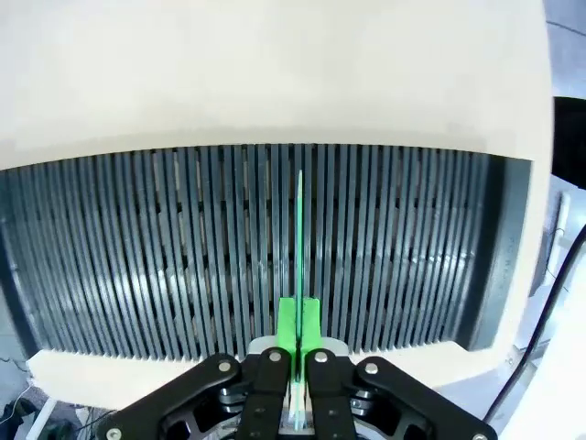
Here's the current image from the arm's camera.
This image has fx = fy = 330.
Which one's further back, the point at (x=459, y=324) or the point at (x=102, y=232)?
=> the point at (x=459, y=324)
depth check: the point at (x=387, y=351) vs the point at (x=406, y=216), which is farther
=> the point at (x=387, y=351)
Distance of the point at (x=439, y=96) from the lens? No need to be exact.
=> 240 millimeters
